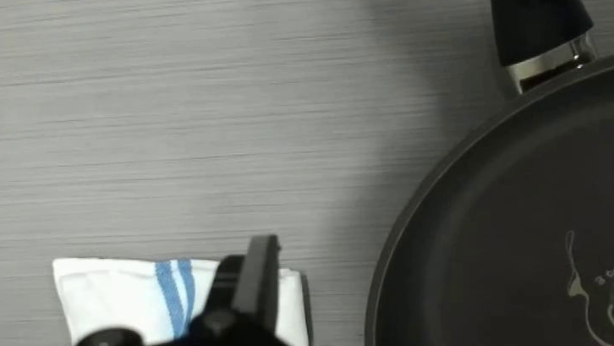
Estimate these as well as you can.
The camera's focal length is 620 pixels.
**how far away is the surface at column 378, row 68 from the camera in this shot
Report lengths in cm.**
~34.5 cm

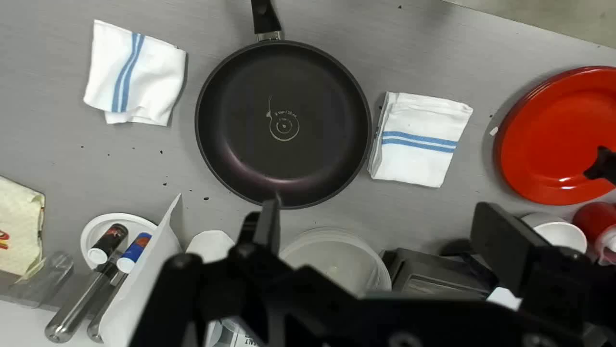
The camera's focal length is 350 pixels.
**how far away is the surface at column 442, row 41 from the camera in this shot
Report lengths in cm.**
~58.3 cm

